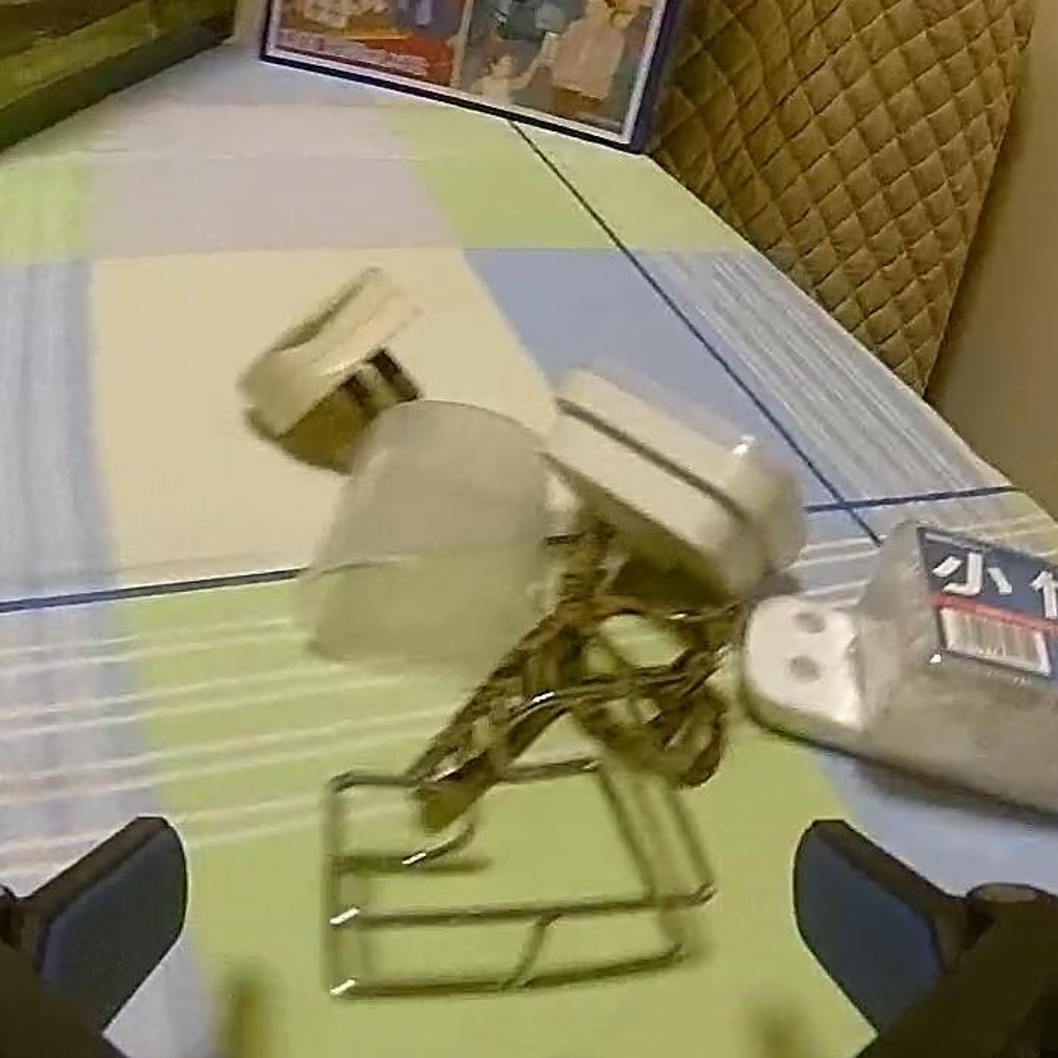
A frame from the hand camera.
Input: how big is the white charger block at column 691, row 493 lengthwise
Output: about 67 mm
